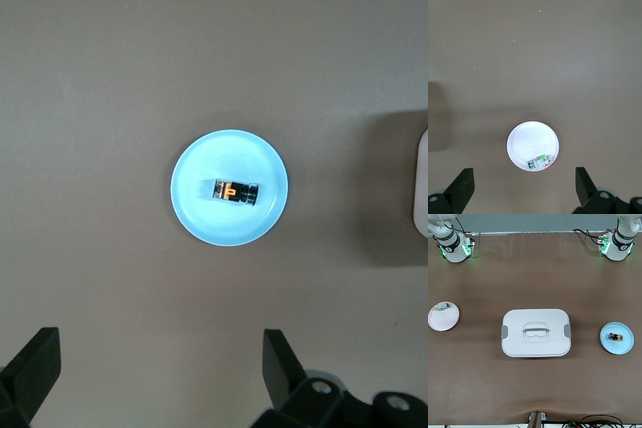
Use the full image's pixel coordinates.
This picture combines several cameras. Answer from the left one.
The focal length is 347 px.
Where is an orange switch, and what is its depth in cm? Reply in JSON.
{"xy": [236, 191], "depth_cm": 52.8}
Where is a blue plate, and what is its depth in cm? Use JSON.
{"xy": [198, 223], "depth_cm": 57.5}
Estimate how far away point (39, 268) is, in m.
0.598
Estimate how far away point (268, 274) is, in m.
0.597
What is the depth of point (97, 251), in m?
0.591
